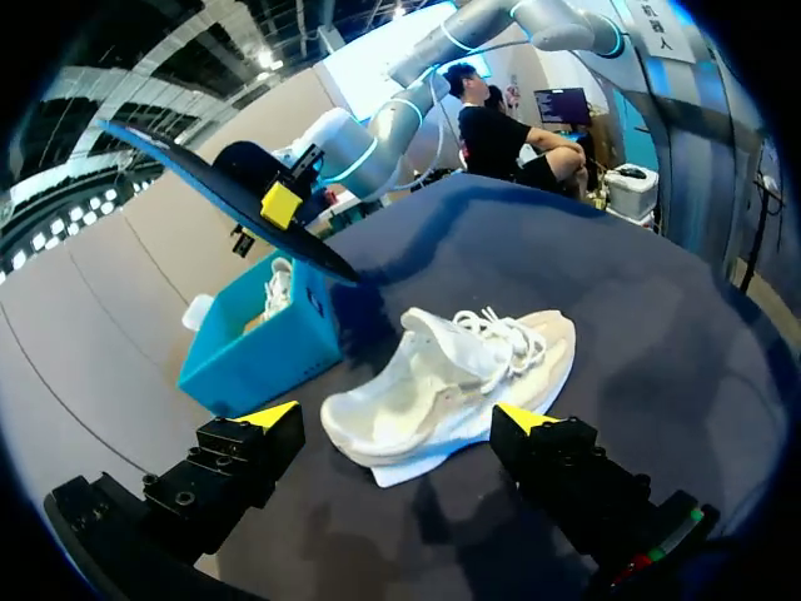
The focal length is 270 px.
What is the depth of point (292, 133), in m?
1.76
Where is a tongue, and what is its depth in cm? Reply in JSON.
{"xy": [479, 357], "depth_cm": 19.6}
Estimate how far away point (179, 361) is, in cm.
151.7
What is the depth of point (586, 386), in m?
0.24
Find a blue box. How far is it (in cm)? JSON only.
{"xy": [234, 369], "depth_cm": 37.2}
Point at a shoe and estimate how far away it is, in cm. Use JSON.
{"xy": [398, 425], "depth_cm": 22.8}
